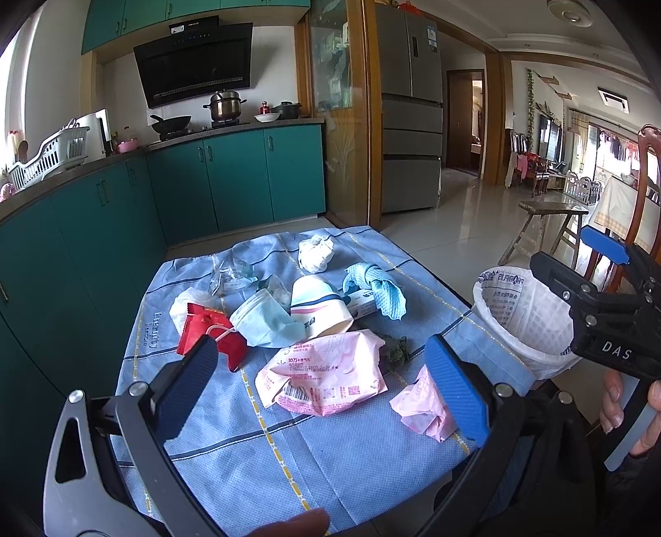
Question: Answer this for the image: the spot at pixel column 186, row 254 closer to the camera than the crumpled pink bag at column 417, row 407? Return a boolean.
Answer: false

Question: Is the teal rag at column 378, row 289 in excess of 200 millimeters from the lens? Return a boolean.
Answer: true

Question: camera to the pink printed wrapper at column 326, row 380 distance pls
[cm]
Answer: Looks like 24.4 centimeters.

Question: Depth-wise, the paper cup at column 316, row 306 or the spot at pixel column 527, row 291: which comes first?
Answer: I'd say the paper cup at column 316, row 306.

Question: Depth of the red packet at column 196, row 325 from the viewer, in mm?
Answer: Close to 280 millimeters.

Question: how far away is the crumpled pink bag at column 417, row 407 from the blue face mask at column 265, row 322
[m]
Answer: 0.174 meters or so.

